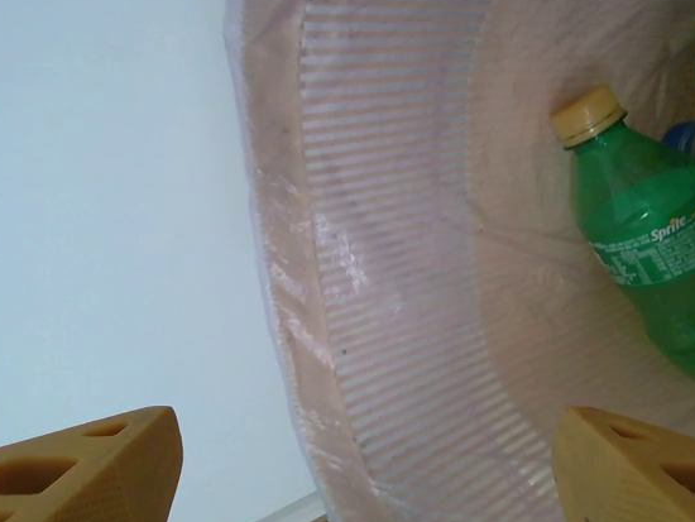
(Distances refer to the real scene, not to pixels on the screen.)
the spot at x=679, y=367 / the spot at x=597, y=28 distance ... 7.1 inches
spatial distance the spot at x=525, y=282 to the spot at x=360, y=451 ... 4.9 inches
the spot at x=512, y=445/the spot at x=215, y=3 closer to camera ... the spot at x=512, y=445
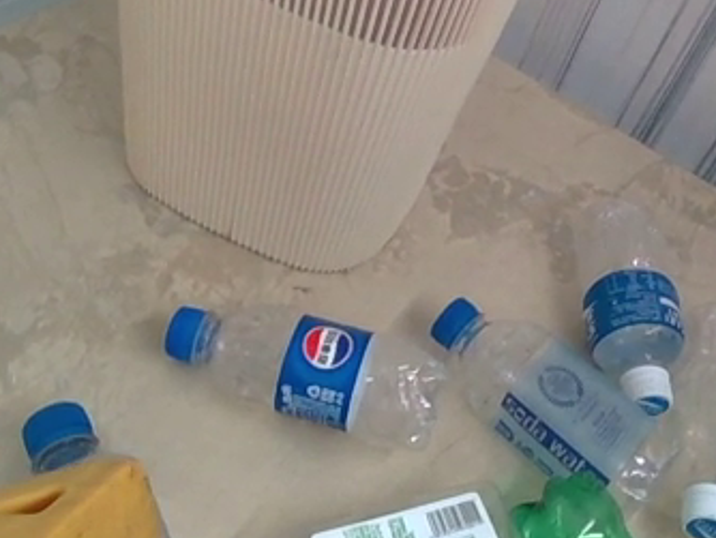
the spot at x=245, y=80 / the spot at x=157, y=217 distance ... 6.0 inches
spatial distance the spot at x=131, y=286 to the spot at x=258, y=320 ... 3.9 inches
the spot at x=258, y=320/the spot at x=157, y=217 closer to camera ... the spot at x=258, y=320
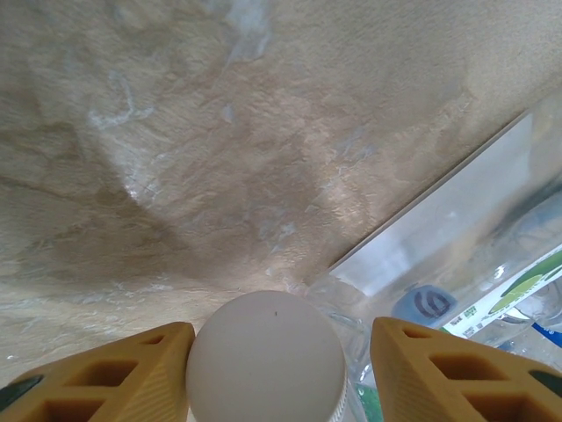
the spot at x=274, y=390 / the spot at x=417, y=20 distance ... 3.4 inches
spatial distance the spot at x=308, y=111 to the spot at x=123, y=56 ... 1.6 inches
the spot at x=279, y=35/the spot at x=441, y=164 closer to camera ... the spot at x=279, y=35
